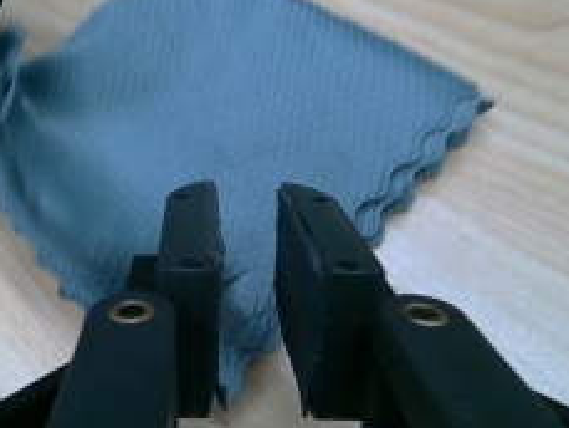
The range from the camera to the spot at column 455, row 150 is 16.0 centimetres.
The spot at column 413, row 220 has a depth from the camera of 14.8 centimetres.
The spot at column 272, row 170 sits 15.1 centimetres from the camera.
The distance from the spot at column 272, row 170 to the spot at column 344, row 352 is 8.2 centimetres.
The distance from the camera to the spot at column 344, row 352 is 7.6 centimetres.
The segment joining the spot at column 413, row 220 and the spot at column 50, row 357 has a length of 10.0 centimetres.
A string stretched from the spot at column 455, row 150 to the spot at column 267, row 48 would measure 6.5 centimetres.
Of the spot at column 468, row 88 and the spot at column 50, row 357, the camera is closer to the spot at column 50, row 357.
